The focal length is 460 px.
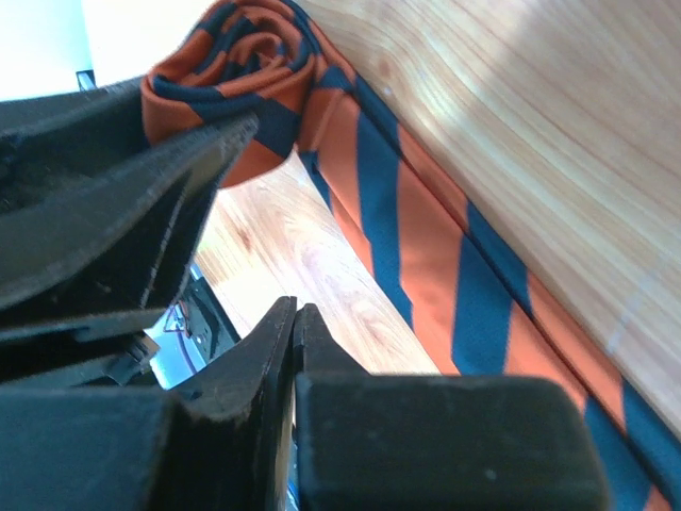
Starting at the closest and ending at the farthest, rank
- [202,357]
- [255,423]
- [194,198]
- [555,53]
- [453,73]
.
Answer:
[255,423], [555,53], [453,73], [194,198], [202,357]

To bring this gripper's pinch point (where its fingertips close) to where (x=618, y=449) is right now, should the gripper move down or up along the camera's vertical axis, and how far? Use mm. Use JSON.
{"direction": "down", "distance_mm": 36}

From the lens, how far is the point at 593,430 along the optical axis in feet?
0.431

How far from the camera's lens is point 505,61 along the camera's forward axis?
0.122 m

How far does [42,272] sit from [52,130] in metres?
0.053

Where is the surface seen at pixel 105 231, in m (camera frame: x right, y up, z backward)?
(-0.060, 0.006, -0.113)

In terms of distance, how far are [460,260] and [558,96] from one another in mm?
56

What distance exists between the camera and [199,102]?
0.474 ft

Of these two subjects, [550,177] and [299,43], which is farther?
[299,43]

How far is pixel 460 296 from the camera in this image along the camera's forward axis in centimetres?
15.1

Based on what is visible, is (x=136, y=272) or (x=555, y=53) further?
(x=136, y=272)

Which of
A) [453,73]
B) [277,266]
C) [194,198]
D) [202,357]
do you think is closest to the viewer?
[453,73]

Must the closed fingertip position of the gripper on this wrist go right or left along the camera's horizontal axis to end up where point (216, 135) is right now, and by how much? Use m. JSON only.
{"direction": "left", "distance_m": 0.026}

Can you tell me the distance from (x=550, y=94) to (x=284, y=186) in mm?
149

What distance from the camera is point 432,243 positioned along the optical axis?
155mm

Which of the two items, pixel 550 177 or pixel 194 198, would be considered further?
pixel 194 198

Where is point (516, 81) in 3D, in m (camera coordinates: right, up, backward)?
(0.046, 0.046, -0.122)

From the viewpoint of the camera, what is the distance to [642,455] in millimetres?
126

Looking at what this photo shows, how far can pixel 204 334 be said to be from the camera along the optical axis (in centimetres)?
43.9

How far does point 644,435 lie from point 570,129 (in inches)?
3.25

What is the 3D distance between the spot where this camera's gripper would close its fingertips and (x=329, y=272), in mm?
85

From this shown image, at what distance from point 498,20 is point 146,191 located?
0.105 metres

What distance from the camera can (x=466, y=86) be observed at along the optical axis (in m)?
0.134

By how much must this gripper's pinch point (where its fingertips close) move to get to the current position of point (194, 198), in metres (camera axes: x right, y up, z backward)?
(-0.038, 0.037, -0.011)

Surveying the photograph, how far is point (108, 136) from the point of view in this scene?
5.67 inches

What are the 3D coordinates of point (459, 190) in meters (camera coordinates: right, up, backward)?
(0.038, 0.021, -0.148)

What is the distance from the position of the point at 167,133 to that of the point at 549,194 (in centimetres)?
11.8
